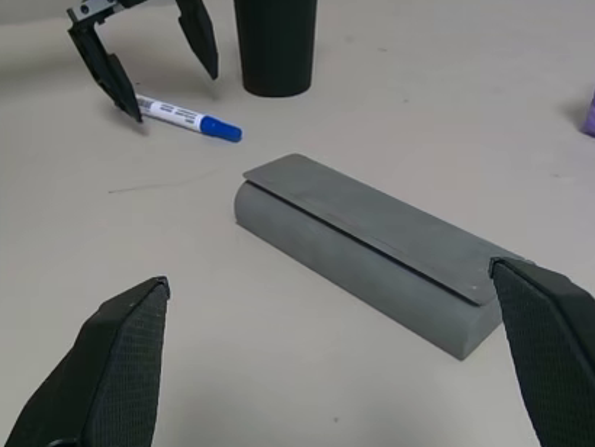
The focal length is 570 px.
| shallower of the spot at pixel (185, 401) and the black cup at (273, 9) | spot at pixel (185, 401) |
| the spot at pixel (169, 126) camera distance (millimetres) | 456 |
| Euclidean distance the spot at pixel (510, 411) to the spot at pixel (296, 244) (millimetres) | 130 |
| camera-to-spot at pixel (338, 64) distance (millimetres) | 571 |
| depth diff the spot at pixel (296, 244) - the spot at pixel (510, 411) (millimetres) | 73 |
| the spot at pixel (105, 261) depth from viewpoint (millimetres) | 310 |
